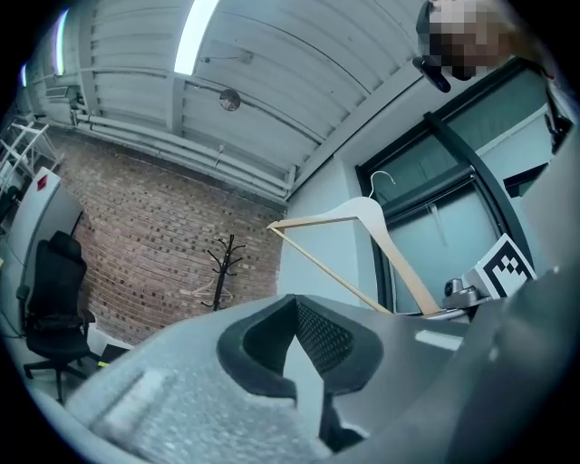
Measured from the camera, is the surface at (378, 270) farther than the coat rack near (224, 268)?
Nope

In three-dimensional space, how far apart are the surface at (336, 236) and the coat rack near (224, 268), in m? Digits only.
1.013

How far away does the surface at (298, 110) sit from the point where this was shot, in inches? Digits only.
42.8

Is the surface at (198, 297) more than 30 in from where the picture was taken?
Yep

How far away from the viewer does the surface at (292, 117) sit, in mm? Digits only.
1163

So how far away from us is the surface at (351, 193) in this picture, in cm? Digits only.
105.6

